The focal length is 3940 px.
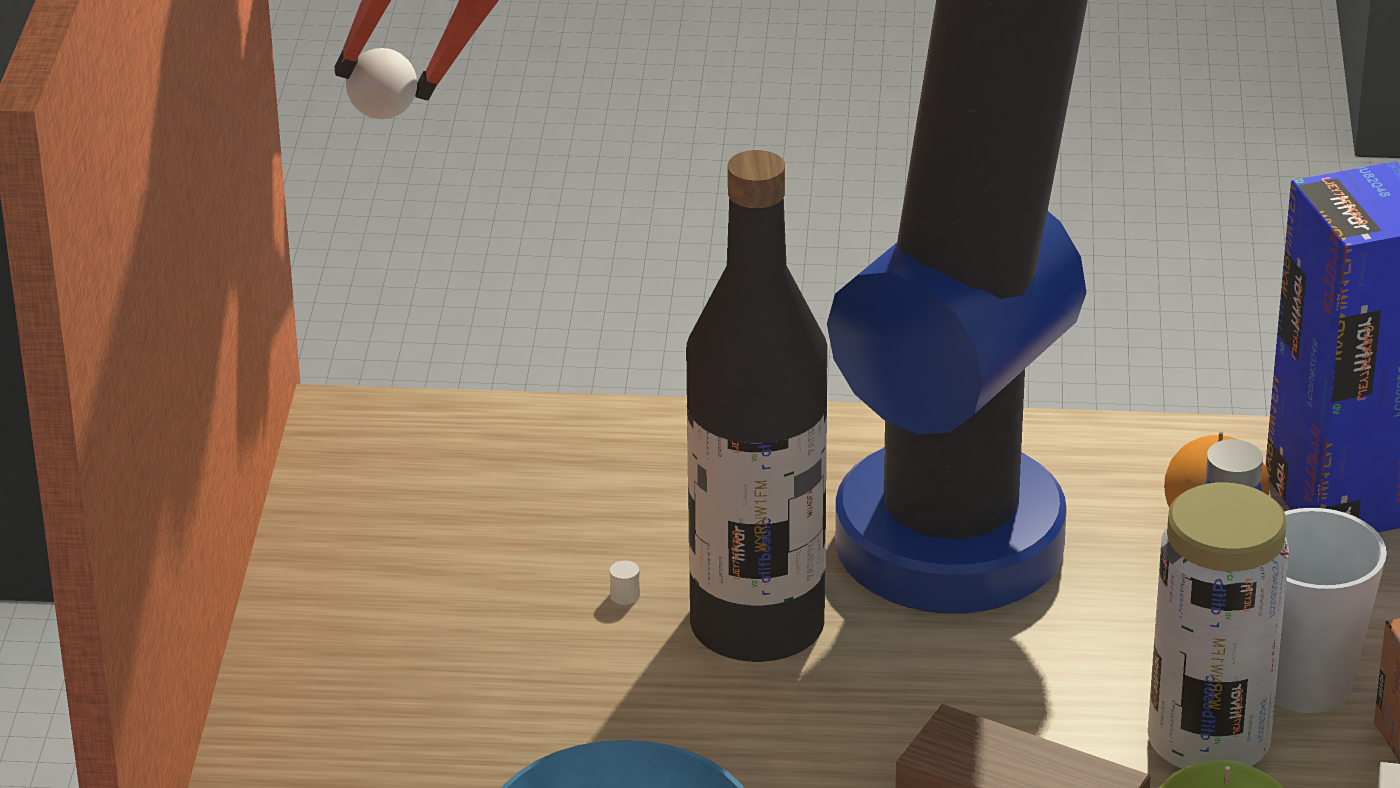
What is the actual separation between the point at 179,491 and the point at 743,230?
0.325 meters

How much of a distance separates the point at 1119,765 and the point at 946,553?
0.670ft

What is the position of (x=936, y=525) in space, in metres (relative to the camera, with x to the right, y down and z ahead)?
(0.133, 0.074, 2.219)

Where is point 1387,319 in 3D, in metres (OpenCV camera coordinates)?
(0.382, -0.041, 2.191)

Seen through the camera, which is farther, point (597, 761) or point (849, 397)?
point (849, 397)

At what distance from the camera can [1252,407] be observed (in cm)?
352.2

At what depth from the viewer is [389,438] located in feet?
7.767

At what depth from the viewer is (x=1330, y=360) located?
220.3cm

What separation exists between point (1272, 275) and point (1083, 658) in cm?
156.2

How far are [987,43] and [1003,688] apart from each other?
1.222ft

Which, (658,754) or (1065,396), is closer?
(658,754)

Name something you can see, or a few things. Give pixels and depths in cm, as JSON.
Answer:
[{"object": "cap", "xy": [624, 582], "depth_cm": 222.4}, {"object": "bottle", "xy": [756, 438], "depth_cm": 210.2}]

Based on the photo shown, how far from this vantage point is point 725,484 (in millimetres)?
2125

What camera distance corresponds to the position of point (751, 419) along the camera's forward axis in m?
2.095

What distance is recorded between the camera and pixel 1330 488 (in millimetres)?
2249

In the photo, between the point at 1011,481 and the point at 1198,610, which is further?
the point at 1011,481

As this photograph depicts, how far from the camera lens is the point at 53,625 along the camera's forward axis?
328.4cm

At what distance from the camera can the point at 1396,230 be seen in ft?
7.105
